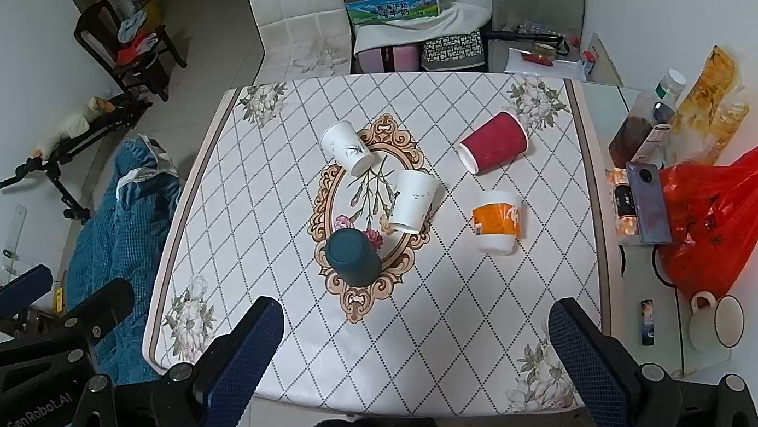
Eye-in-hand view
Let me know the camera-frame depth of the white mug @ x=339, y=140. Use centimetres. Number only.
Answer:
57.8
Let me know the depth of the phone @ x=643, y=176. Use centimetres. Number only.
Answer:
50.3
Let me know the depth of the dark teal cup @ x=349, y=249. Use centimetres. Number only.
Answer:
44.8
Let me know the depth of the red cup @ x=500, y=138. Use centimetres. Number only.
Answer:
55.4
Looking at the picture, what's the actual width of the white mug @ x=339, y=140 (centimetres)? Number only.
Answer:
5.8
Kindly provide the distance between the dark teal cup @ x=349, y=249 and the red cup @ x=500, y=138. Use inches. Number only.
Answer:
12.2
